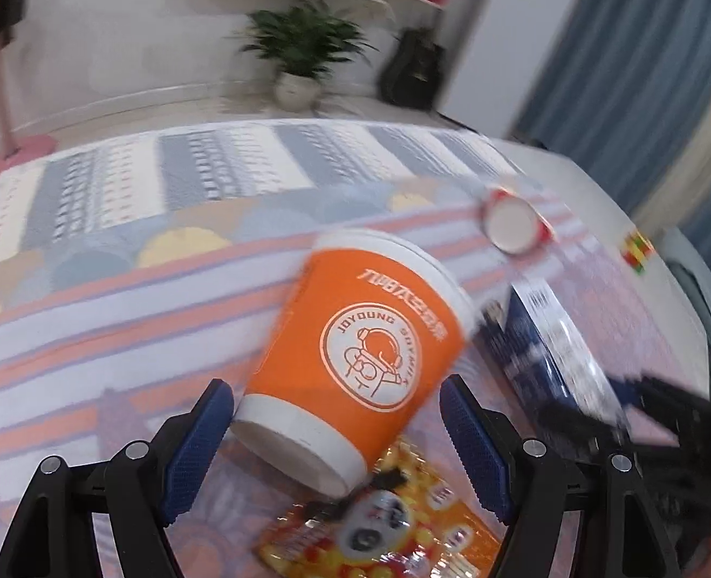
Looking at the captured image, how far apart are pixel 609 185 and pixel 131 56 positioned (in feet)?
8.279

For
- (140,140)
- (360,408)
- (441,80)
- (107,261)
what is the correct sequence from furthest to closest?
(441,80), (140,140), (107,261), (360,408)

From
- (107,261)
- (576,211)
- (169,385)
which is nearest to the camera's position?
(169,385)

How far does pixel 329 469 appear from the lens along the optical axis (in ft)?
0.318

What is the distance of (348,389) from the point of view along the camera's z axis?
0.108m

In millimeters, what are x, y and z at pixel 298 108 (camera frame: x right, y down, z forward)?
(-238, -778, 1269)

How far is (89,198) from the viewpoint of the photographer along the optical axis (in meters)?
0.186

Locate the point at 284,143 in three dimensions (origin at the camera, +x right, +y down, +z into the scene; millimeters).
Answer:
(-69, -144, 301)

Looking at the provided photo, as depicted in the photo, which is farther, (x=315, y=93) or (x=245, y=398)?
(x=315, y=93)

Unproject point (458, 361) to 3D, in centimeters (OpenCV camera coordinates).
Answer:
(6.3, 4.3, 19.2)

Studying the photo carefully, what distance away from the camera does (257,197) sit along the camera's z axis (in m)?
0.231

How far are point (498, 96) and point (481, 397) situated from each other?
6.491 feet

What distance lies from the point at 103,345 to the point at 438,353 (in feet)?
0.517

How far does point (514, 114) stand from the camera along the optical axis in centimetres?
161.5

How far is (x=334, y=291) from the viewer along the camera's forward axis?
0.134 metres

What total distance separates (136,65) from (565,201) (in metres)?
1.501

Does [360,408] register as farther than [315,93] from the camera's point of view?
No

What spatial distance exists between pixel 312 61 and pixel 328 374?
1.340m

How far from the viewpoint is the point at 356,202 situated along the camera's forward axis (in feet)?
0.865

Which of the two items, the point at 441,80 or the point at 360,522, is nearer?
the point at 360,522

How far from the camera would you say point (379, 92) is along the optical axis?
169.4 centimetres

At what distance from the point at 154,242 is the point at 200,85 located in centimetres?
140.4

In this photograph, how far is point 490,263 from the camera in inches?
10.52
